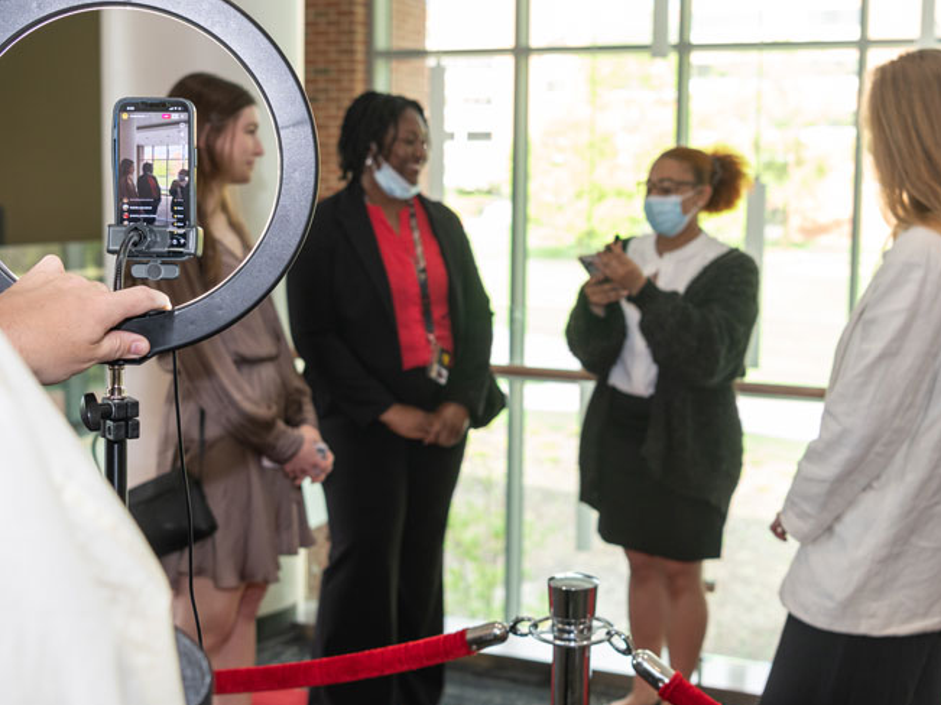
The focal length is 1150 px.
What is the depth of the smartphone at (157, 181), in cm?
104.9
